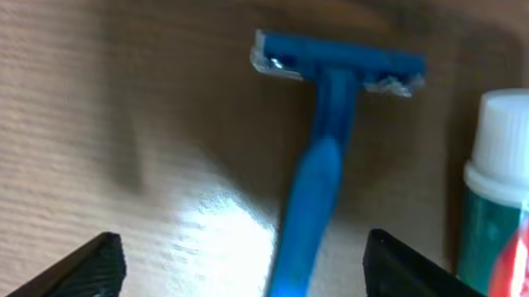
Question: Seen from my wrist camera, is the toothpaste tube above or below my line, and how far? Answer in a sentence.
Answer: Moving 0.026 m up aligns it.

Question: Seen from my wrist camera, is the blue razor above or below my line, and how far? Answer in a sentence.
Answer: Moving 0.047 m up aligns it.

Question: Does the end effector need a leftward or rightward shift to align with the blue razor? Answer in a sentence.
Answer: I'm going with right.

Question: How far forward until the jaws are level with the blue razor? Answer in a sentence.
Answer: The blue razor is 0.015 m ahead.

